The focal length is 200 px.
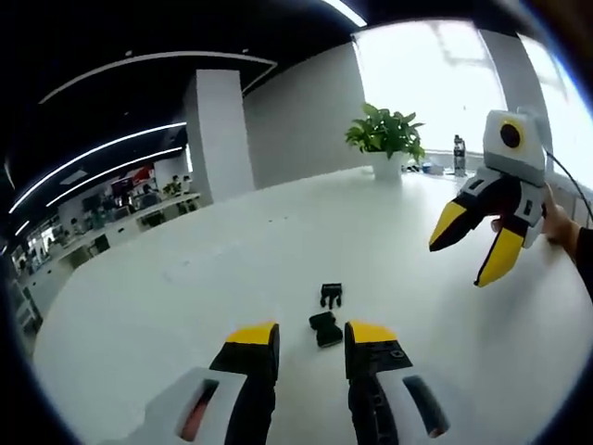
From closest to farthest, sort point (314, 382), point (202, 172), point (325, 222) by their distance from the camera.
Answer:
1. point (314, 382)
2. point (325, 222)
3. point (202, 172)

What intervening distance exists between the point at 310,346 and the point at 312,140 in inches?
111.31

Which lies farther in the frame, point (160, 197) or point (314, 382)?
point (160, 197)

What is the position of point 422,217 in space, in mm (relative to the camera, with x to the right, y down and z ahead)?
(228, -31, 334)

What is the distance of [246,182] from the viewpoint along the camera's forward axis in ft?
9.416

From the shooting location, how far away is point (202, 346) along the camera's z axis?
0.127 metres

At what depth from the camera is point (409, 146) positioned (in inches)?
28.16

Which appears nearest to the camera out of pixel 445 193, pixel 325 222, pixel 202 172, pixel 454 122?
pixel 325 222

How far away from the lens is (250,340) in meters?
0.082

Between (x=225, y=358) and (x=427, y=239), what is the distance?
0.942ft

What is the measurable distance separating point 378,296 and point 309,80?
3.036m

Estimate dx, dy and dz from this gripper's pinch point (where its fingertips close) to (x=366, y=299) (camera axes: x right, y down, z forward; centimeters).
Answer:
(5.8, 1.0, 4.0)

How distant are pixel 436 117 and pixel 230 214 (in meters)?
2.248

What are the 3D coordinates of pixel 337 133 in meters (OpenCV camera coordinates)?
(0.426, -1.309, 2.307)

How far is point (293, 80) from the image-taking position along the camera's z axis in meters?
2.333

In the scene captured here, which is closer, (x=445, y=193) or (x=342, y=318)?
(x=342, y=318)

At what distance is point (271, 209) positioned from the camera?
0.527 meters

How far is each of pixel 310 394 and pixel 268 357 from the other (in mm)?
52

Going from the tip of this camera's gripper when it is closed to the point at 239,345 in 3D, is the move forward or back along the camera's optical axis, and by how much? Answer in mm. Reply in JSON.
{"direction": "back", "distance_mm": 47}

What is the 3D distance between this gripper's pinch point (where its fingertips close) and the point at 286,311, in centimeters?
4.8

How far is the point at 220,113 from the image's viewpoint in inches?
89.82

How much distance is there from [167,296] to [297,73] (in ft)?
10.566

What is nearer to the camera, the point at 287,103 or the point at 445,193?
the point at 445,193

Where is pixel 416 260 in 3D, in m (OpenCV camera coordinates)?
(0.134, 0.033, 0.207)

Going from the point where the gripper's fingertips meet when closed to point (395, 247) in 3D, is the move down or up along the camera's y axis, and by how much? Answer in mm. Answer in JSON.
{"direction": "up", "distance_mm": 31}

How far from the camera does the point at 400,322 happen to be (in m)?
0.132

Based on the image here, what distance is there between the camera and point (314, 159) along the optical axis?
8.824 ft
